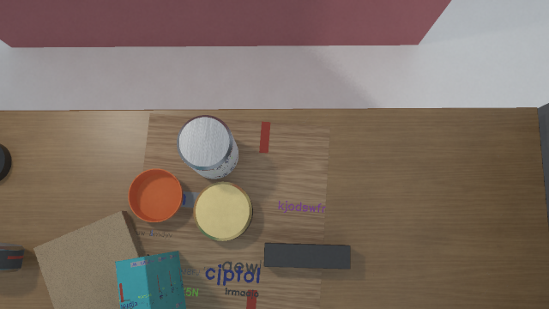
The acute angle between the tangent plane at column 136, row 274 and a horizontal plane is 0 deg.
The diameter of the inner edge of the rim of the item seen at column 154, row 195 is 75 millimeters.
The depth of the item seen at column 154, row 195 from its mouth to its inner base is 26 millimeters.
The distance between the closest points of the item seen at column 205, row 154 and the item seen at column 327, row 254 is 116 millimeters.
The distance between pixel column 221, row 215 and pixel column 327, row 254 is 159 millimeters.
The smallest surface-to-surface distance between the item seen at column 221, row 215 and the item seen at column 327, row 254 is 33 millimeters.
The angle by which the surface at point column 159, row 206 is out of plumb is 90 deg.
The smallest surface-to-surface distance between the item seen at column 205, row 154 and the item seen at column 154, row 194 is 27 millimeters.
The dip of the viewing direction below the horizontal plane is 81 deg.
